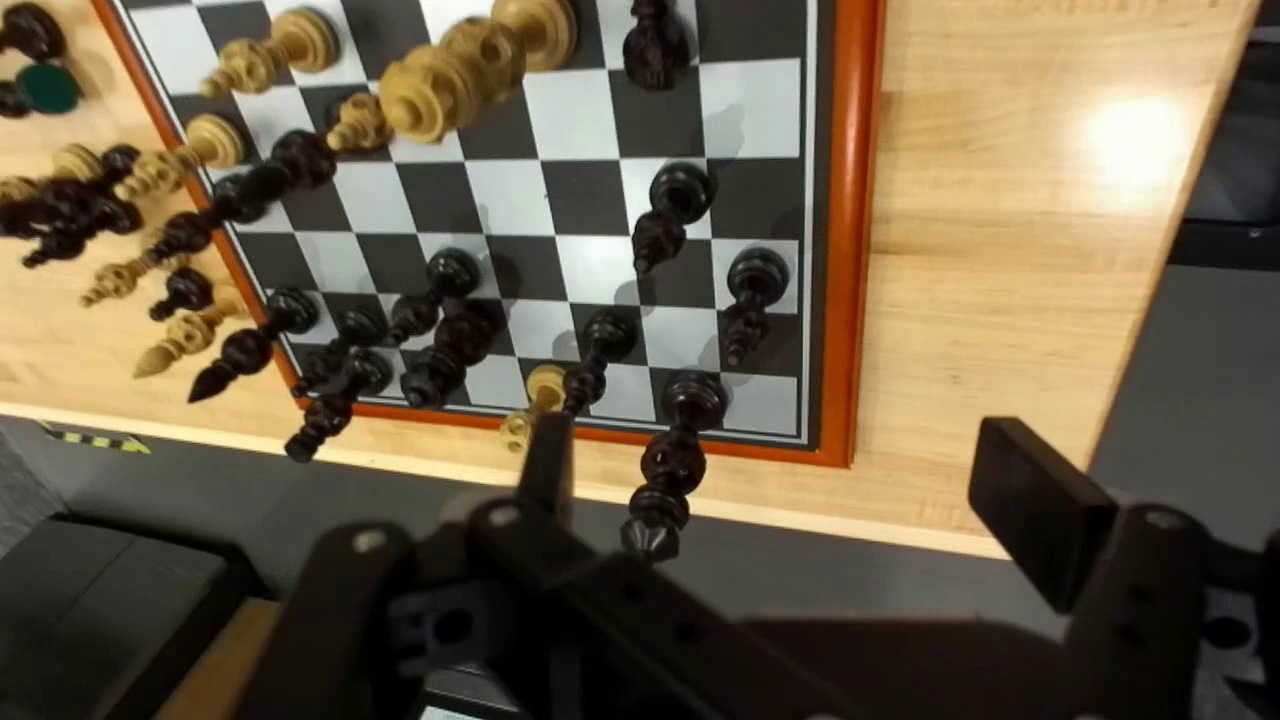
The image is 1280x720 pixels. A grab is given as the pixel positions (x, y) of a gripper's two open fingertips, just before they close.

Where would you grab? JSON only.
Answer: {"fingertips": [[568, 344], [625, 371]]}

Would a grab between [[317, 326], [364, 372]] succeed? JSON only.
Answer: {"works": true}

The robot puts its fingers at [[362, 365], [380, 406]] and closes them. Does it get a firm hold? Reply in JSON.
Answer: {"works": false, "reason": "finger_hits_object"}

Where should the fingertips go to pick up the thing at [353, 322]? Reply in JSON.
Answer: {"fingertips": [[329, 329], [347, 373]]}

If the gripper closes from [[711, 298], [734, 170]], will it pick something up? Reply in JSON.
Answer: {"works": false, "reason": "misses"}

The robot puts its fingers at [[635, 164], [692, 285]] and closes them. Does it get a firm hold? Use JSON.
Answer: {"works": true}

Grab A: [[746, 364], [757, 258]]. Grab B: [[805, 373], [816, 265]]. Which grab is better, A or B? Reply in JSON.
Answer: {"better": "A", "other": "misses"}

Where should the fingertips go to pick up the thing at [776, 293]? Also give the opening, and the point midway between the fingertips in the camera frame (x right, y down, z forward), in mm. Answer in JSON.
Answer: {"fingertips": [[695, 279], [804, 349]], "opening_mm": 57, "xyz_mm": [46, -20, 315]}

